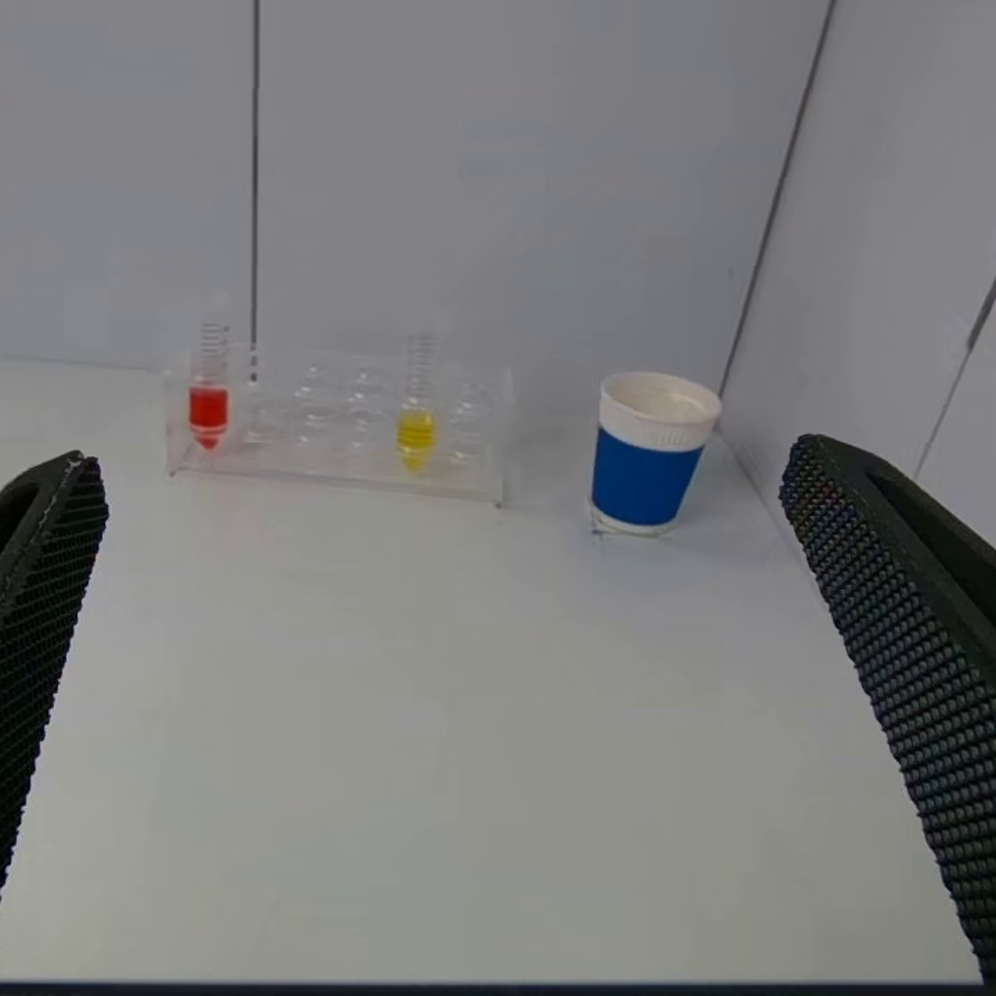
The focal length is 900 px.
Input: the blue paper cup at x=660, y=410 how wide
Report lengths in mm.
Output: ~63 mm
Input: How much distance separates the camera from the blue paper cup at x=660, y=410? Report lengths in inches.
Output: ~23.8 in
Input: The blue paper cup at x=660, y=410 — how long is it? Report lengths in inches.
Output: ~4.3 in
